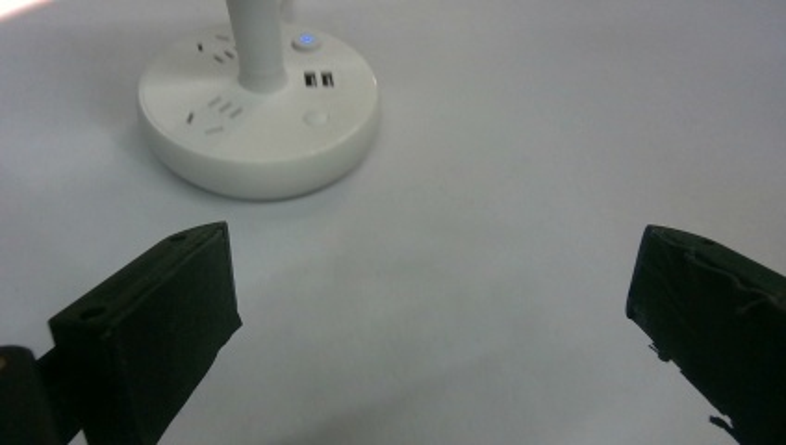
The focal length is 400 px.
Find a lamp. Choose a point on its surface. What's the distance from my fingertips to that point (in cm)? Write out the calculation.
Where the fingertips would meet: at (427, 249), depth ≈ 11.4 cm
Lamp: at (258, 102), depth ≈ 19.1 cm
Forward = object depth - fingertip depth = 19.1 - 11.4 = 7.7 cm
Right of the fingertips ≈ -7.4 cm
Down from the fingertips ≈ -6.5 cm
Straight-line distance = sqrt(forward^2 + right^2 + down^2) = sqrt(7.7^2 + (-7.4)^2 + (-6.5)^2) = 12.5 cm
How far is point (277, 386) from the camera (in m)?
0.147
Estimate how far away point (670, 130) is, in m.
0.274
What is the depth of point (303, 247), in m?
0.183
